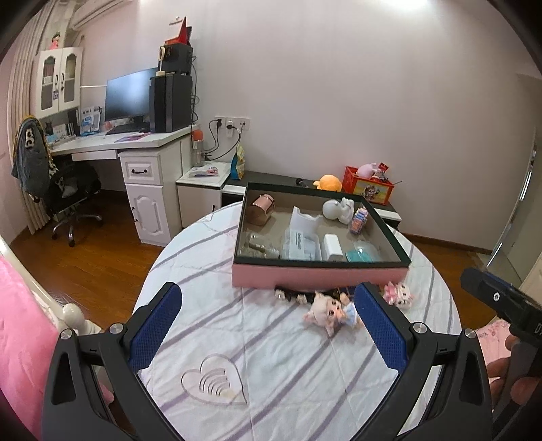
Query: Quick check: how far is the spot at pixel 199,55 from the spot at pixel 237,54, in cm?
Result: Somewhere around 28.4 cm.
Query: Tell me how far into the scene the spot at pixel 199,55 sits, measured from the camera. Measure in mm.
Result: The camera is 1046 mm from the spot at pixel 199,55.
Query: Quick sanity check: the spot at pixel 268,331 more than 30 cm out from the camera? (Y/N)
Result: N.
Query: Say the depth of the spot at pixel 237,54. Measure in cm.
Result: Approximately 104.8 cm.
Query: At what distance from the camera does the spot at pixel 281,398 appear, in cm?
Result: I'd say 15.8 cm.
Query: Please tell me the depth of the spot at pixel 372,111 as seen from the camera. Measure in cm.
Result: About 117.0 cm.
